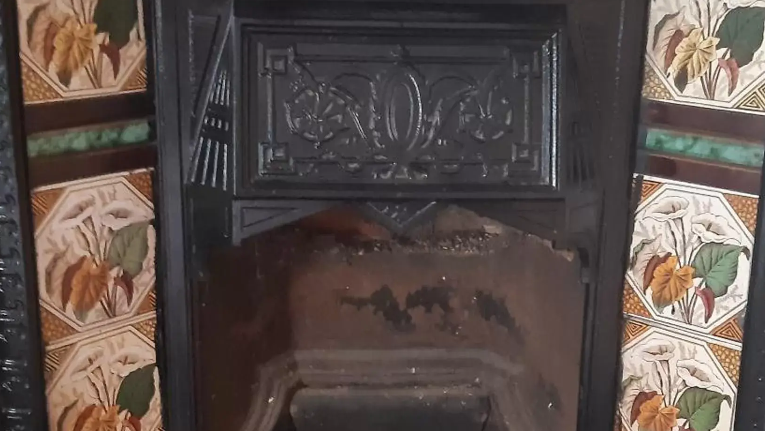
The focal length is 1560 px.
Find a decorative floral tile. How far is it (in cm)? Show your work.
Pixel: (94, 252)
Edge pixels: (77, 332), (111, 174)
Apparent size = √((111 − 77)² + (332 − 174)²) = 162 px
True size ≈ 15.9 cm
Depth = focal length × true size ÷ apparent size = 1560 × 15.9 ÷ 162 = 153.1 cm
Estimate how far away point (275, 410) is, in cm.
176.5
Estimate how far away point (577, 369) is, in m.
1.686
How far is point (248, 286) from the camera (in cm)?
171.4
